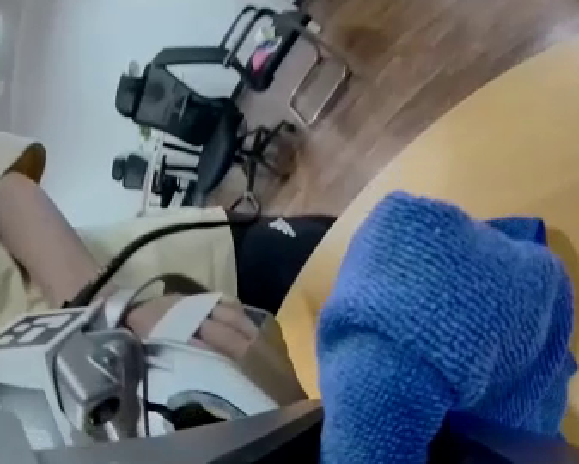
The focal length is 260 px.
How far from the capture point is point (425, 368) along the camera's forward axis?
57 millimetres

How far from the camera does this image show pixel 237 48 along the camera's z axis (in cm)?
126.3

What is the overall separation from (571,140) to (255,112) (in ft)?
8.76

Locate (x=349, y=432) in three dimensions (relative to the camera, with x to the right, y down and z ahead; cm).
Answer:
(1.4, 5.8, 6.1)

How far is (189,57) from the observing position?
1.30 metres

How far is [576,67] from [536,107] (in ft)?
0.12

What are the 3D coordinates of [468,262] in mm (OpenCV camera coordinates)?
(48, 7, 59)

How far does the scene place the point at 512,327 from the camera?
53 mm

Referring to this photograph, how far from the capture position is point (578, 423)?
0.05 m

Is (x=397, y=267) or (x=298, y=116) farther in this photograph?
(x=298, y=116)

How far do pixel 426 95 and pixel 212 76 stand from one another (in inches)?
105.06

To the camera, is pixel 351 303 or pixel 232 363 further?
pixel 232 363

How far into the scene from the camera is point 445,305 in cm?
5.8

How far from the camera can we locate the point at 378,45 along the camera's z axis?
4.432 feet

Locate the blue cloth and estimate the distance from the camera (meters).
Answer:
(445,330), 0.057 meters

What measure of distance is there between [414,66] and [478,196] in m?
1.38

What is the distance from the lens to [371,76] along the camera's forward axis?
4.414 ft
